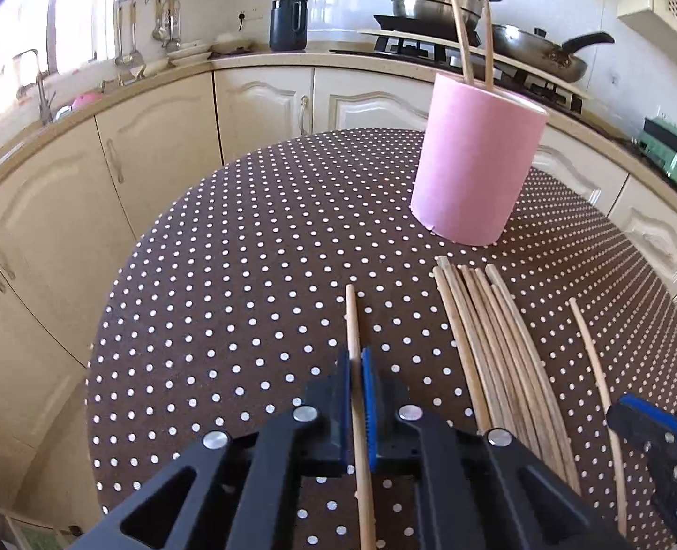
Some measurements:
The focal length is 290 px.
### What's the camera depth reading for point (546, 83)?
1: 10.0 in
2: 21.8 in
2

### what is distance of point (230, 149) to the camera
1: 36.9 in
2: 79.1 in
1

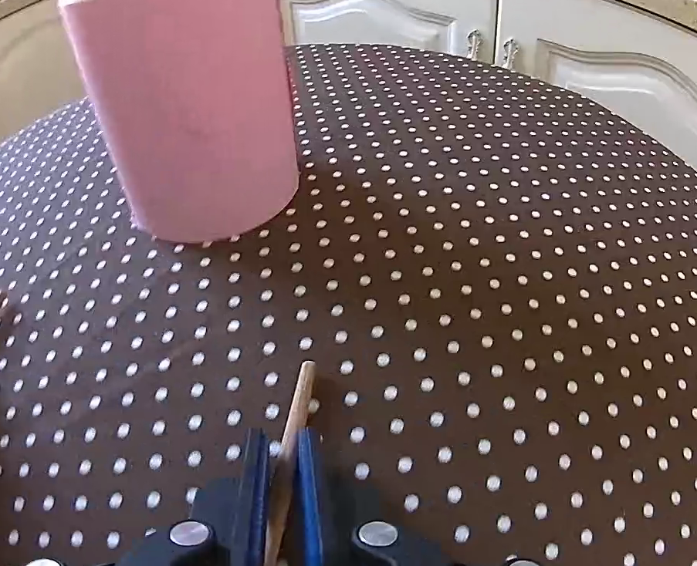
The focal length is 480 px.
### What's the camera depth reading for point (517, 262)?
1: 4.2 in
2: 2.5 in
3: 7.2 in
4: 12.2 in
3

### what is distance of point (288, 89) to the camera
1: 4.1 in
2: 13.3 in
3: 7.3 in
3

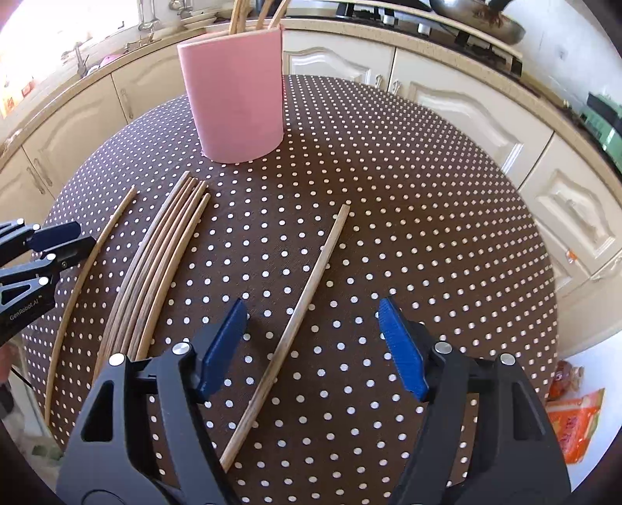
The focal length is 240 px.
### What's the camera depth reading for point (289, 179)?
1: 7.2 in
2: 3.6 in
1

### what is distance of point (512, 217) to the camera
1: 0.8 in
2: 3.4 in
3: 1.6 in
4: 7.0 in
4

